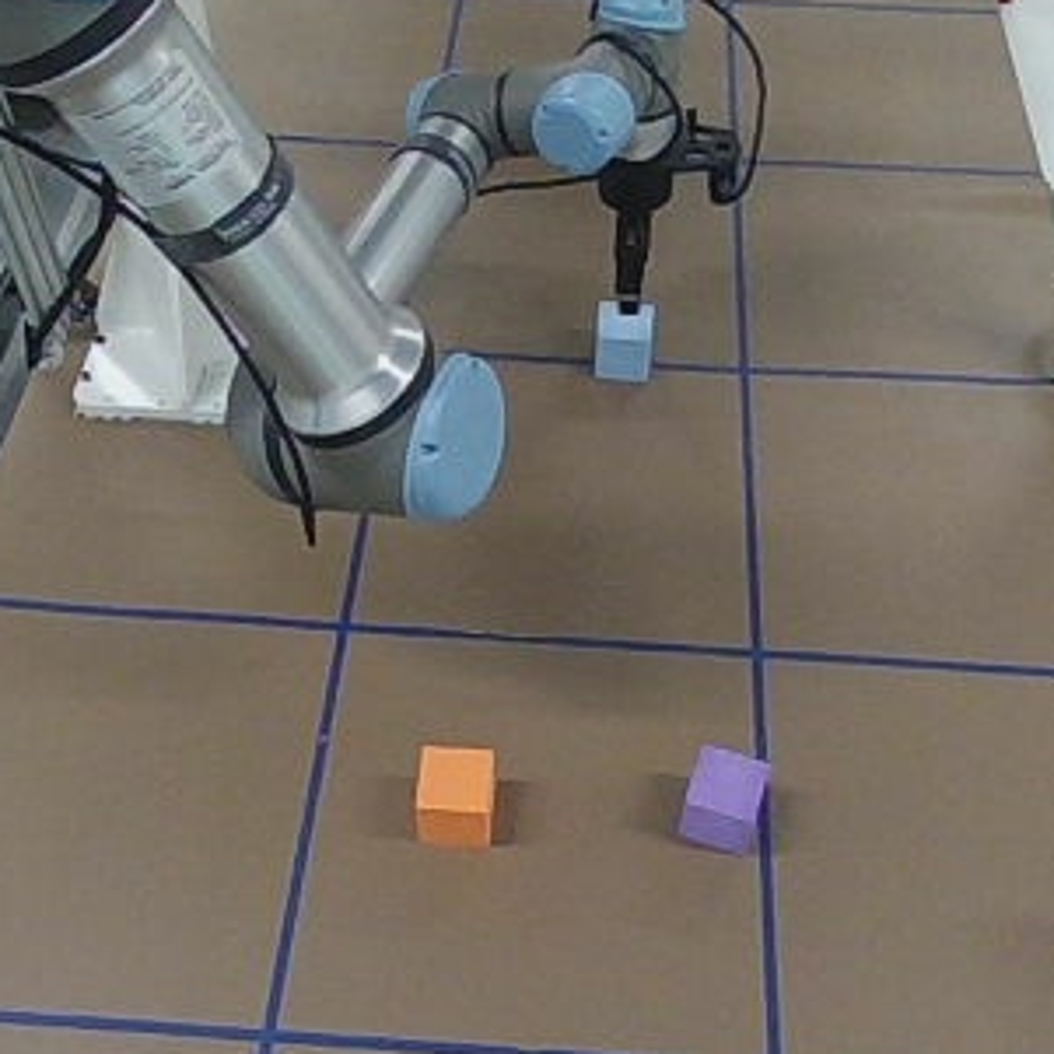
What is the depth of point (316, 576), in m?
1.288
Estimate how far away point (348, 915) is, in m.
1.081
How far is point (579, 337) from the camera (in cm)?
149.0
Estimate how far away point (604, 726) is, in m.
1.187
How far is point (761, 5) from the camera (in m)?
1.919
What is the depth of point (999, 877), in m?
1.104
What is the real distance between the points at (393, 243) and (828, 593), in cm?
53.5
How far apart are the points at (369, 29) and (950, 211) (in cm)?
86.5
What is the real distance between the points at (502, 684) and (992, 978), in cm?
49.3
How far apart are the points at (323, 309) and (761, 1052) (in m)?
0.645
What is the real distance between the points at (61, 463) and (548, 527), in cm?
52.3
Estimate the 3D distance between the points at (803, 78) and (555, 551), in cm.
93.4
